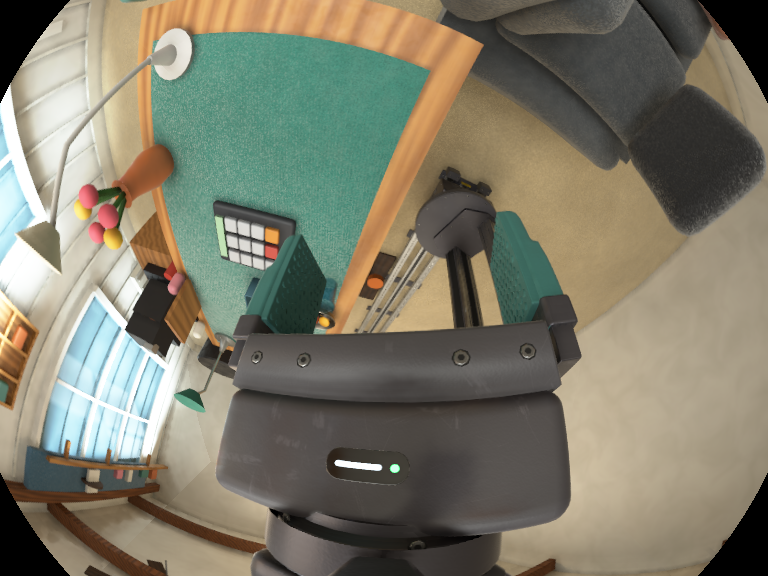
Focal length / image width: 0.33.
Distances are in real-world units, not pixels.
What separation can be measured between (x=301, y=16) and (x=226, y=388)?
454.6cm

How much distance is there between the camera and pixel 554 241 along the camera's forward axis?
4.937ft

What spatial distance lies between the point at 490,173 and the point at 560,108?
25.99 inches

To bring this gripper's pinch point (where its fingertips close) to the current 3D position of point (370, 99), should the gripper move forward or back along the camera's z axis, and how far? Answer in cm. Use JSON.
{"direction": "forward", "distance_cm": 23.6}

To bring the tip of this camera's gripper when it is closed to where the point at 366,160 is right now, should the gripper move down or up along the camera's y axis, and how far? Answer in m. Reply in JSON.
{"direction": "up", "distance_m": 0.232}

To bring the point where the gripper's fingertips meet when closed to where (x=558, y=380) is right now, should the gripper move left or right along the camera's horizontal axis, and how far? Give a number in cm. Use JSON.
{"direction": "right", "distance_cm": 3.4}

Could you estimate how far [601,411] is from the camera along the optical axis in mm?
1754

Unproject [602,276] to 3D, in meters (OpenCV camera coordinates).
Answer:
(1.937, -0.102, 1.697)

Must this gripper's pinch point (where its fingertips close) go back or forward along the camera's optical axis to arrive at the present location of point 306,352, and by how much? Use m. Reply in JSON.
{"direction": "back", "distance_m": 0.059}

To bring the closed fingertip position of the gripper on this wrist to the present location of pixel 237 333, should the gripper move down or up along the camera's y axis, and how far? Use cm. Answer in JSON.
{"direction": "down", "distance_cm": 3.7}

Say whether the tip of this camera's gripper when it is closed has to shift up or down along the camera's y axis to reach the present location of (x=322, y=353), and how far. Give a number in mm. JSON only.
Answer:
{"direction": "down", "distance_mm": 38}

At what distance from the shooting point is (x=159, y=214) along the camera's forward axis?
1.862 feet

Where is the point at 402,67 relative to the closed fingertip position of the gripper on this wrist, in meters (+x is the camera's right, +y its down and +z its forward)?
(0.022, -0.347, 0.186)

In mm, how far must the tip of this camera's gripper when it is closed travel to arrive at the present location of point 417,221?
1157

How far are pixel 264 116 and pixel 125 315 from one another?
2869mm

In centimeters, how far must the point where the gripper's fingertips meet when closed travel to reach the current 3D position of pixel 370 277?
175.3

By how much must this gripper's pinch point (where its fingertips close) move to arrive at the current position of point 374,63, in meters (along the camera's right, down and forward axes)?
(-0.024, -0.354, 0.183)

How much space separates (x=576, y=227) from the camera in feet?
4.534

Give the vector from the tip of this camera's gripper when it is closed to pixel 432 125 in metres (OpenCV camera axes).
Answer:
(0.080, -0.278, 0.270)

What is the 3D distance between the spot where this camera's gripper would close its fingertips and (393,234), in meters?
1.516
